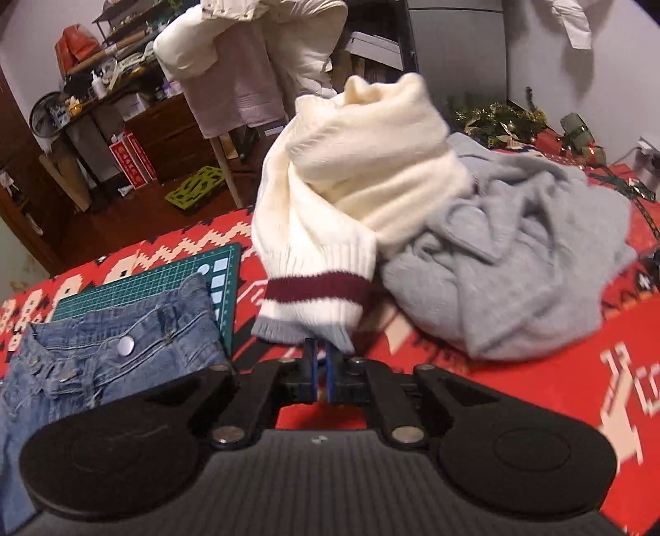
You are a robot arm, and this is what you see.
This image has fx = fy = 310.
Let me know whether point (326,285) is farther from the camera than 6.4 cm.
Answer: yes
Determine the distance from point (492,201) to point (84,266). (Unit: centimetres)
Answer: 48.6
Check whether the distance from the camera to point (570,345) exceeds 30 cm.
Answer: no
